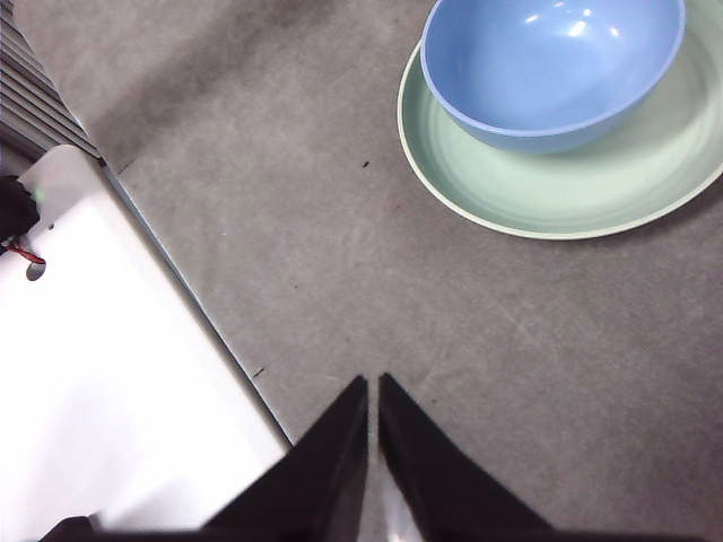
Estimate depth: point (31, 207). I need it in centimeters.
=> about 44.1 cm
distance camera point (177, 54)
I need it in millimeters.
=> about 457 mm
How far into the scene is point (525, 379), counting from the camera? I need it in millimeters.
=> about 279 mm
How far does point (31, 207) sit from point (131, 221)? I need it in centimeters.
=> about 10.9 cm
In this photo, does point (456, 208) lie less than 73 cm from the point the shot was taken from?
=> yes
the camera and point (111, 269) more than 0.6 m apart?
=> no
